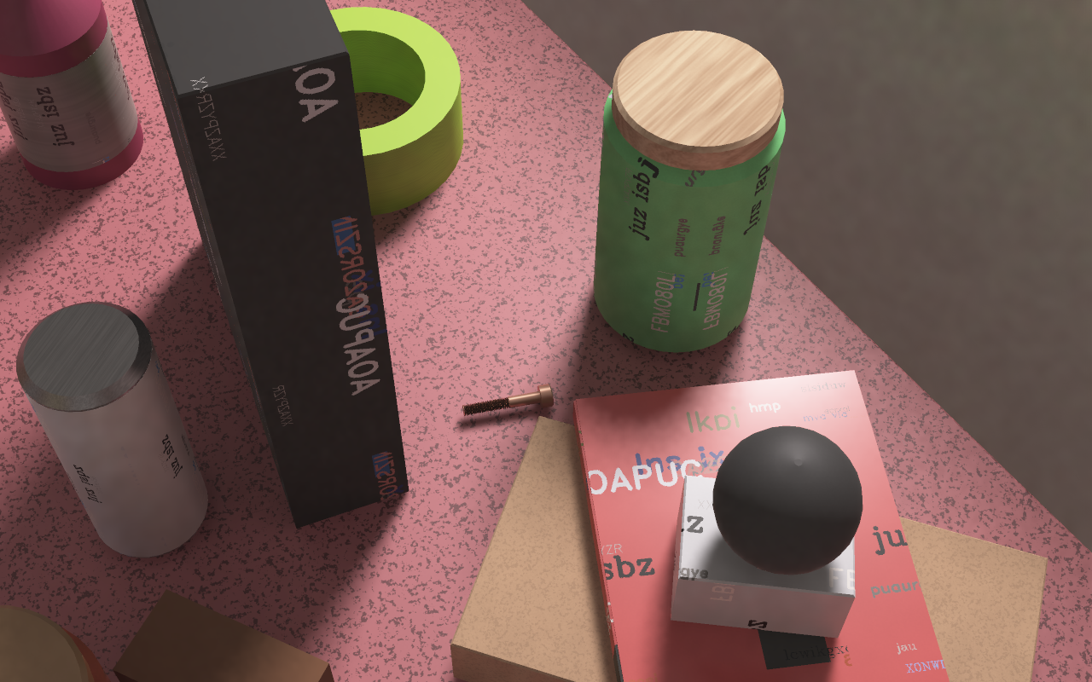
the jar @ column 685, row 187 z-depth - 24.8 inches
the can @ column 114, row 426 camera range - 22.7 inches
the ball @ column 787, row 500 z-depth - 20.7 inches
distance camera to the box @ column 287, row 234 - 20.3 inches
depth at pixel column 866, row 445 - 25.5 inches
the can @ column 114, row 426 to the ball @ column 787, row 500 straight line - 10.5 inches
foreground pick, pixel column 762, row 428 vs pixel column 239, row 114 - pixel column 239, row 114
